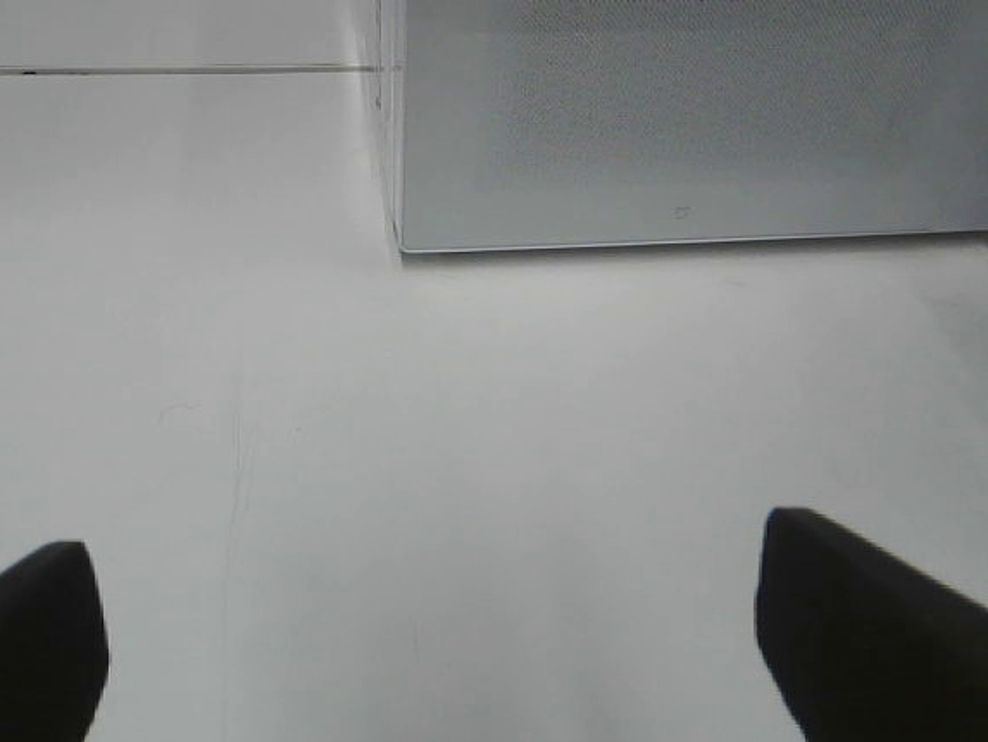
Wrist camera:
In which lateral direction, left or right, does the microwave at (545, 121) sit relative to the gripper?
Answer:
Right
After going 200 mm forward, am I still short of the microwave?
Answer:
Yes
